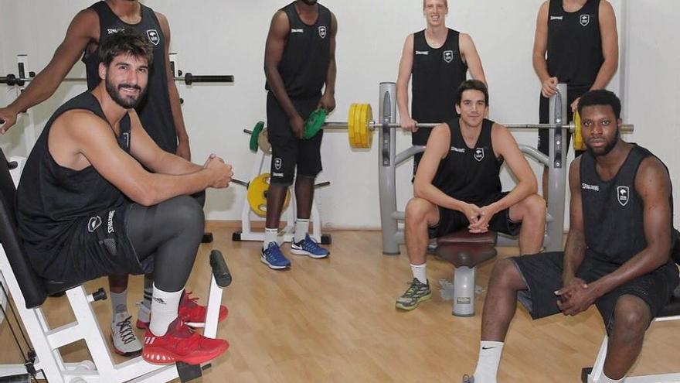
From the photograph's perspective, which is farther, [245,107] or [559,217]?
[245,107]

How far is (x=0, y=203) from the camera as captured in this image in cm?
201

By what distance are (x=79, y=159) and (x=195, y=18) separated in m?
2.72

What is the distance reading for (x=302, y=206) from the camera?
414 cm

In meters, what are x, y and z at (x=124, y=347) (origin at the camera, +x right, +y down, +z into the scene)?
(-0.75, 0.54, 2.72)

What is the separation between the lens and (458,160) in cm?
331

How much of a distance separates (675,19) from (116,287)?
9.46 ft

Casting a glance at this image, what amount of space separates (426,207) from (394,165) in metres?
0.77

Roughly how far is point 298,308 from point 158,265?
130 centimetres

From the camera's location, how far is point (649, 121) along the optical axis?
4055 mm

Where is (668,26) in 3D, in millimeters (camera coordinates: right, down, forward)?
(1631, -816, 3861)

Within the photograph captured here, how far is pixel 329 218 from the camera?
15.6 feet

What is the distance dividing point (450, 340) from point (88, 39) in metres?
1.67

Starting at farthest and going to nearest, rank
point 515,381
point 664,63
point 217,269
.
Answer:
point 664,63 > point 515,381 > point 217,269

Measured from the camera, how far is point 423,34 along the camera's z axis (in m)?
3.94

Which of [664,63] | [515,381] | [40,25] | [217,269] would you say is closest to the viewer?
[217,269]

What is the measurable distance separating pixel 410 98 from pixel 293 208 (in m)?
0.94

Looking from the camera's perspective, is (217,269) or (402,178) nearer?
(217,269)

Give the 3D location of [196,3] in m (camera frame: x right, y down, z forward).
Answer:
(-0.84, -1.11, 4.59)

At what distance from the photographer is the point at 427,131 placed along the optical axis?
3955mm

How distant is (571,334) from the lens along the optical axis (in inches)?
114

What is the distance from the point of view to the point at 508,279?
2322 mm

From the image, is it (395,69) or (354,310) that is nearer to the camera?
(354,310)
